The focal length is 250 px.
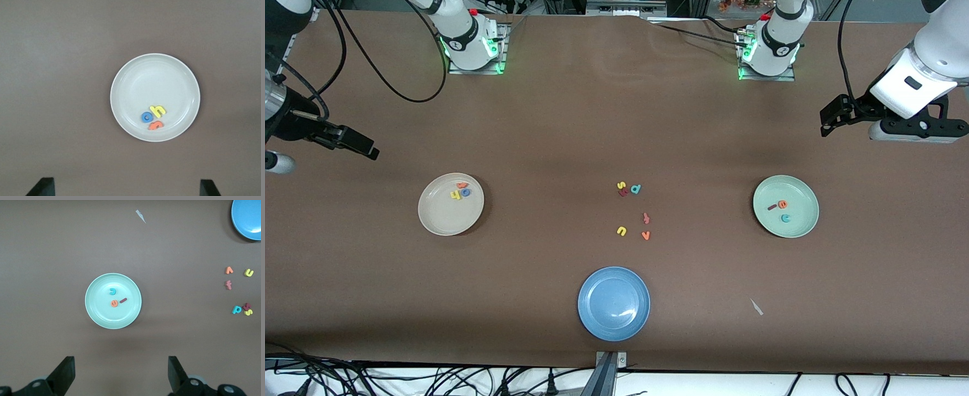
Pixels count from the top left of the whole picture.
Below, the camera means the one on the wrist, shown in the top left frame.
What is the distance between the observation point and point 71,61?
57.4 centimetres

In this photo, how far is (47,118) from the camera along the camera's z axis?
60.6 cm

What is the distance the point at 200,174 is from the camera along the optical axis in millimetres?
585

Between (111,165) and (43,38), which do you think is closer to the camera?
(43,38)

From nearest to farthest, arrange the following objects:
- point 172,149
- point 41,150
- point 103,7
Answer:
1. point 103,7
2. point 172,149
3. point 41,150

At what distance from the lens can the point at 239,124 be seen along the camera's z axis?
55.3 centimetres

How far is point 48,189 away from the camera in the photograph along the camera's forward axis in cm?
14.3

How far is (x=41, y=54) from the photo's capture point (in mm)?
579

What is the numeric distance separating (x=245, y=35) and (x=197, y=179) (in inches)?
13.84

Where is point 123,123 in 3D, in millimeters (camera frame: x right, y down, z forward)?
(-15, 58, 567)

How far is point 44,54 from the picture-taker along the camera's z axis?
1.899 feet

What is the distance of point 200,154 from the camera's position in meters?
0.58

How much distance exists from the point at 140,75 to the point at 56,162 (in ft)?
0.99

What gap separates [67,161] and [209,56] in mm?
420

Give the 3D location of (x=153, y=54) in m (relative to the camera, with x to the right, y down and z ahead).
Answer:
(0.048, -0.094, 0.524)

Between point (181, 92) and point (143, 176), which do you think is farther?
point (143, 176)

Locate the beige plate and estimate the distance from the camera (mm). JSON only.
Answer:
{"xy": [151, 81], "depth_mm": 556}

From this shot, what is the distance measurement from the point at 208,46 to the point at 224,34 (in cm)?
4.1
